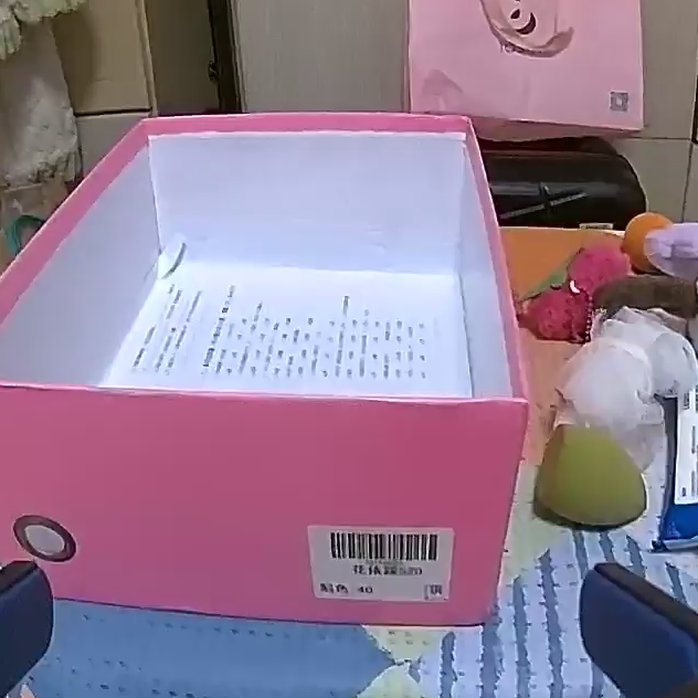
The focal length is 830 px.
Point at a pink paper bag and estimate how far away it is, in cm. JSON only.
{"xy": [521, 36], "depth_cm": 97.8}
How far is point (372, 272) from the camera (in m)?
0.520
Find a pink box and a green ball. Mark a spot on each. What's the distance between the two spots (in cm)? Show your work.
Pink box: pixel (288, 445), depth ≈ 25.5 cm
Green ball: pixel (589, 485), depth ≈ 33.2 cm
Difference in the image plane ≈ 12.7 cm
Depth difference = 33.2 − 25.5 = 7.7 cm
Total distance = √(difference in the image plane² + depth difference²) = √(12.7² + 7.7²) = 14.9 cm
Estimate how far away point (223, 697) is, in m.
0.290
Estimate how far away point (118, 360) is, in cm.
46.0
